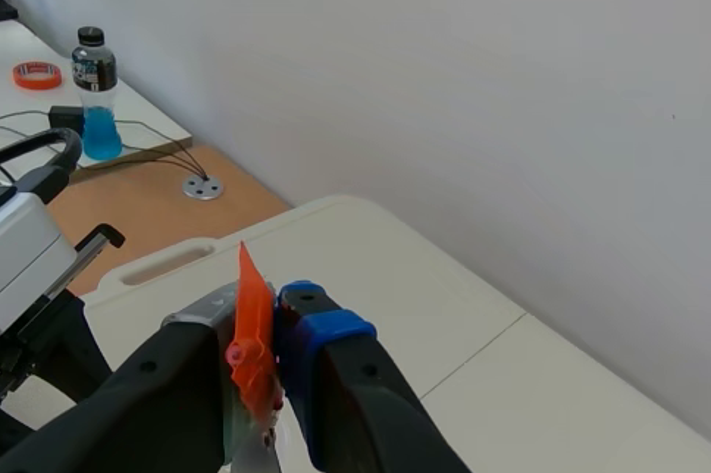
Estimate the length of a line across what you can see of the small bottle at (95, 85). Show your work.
Real span ≈ 22.6 cm
Opposite edges: (90, 26), (103, 159)
Span in the image = √((103 - 90)² + (159 - 26)²) = 134 px
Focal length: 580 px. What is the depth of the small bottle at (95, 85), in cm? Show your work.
Distance from the camera = focal length · real span / span in the image = 580 · 22.6 / 134 = 97.8 cm
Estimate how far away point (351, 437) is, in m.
0.083
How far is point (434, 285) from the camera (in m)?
0.622
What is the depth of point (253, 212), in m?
1.014
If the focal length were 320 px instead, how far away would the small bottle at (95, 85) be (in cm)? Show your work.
Distance from the camera = focal length · real span / span in the image = 320 · 22.6 / 134 = 54.0 cm
